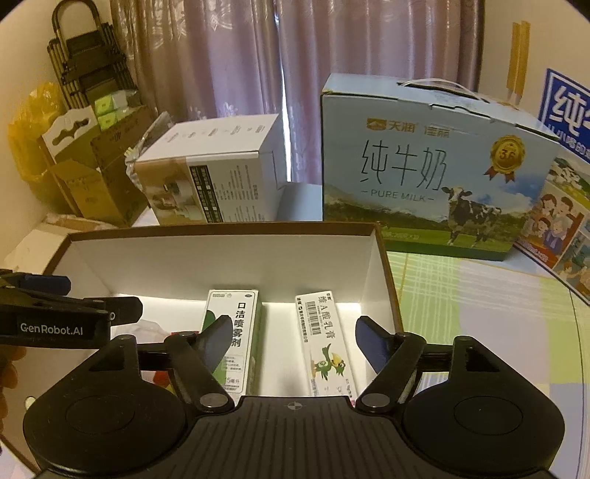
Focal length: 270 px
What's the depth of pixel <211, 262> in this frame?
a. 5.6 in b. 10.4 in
b. 10.4 in
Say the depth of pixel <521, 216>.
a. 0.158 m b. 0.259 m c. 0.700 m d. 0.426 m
b. 0.259 m
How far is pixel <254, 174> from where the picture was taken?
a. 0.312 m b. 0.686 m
a. 0.312 m
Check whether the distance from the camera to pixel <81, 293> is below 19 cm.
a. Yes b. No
b. No
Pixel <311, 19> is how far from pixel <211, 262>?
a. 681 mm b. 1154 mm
b. 1154 mm
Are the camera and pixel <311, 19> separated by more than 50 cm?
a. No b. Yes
b. Yes
